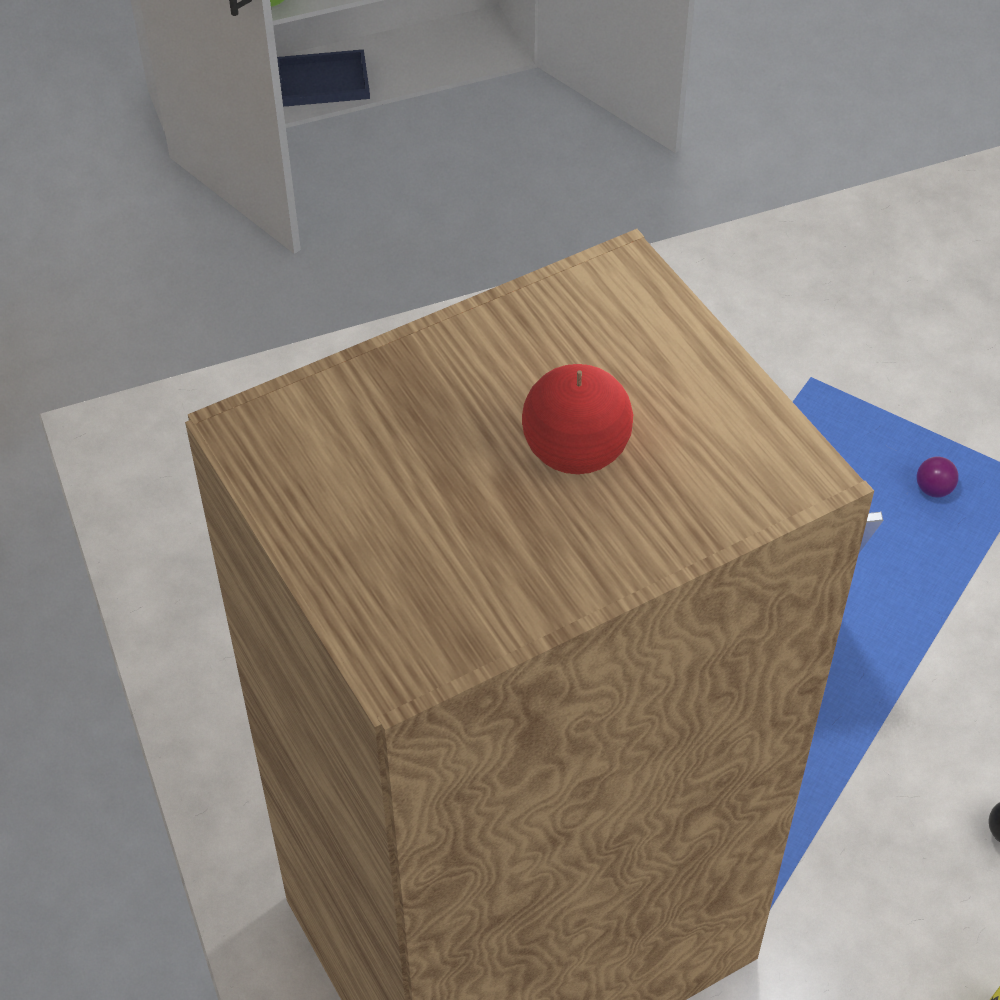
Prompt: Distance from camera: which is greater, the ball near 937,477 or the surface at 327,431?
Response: The ball near 937,477

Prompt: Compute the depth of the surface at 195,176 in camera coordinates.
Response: 3.14 meters

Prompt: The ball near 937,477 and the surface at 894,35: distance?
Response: 1.85 meters

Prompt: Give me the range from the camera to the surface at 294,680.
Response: 1.07 meters

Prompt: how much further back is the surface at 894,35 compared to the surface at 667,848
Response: 2.16 meters

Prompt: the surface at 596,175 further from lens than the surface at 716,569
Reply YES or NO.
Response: YES

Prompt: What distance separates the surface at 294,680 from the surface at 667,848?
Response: 0.31 meters

